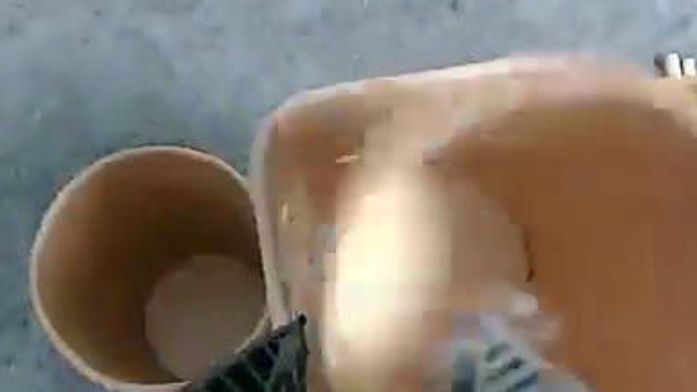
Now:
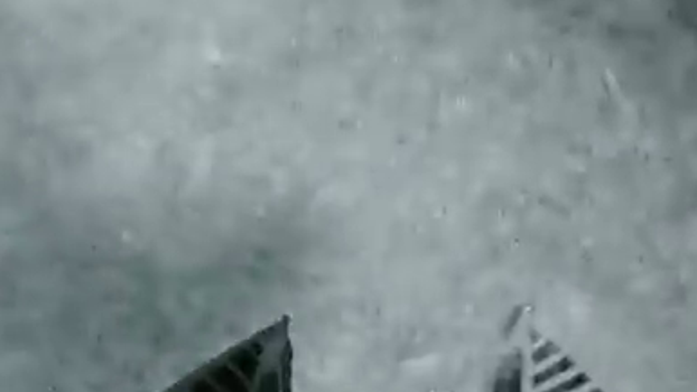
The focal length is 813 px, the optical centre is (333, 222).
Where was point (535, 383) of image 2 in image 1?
on the gripper
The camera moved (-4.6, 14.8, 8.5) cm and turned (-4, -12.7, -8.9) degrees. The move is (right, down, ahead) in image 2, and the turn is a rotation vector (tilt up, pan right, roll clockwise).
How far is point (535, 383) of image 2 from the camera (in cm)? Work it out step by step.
In image 1: it moves with the camera, so can't triangulate
Depth ≈ 11.1 cm
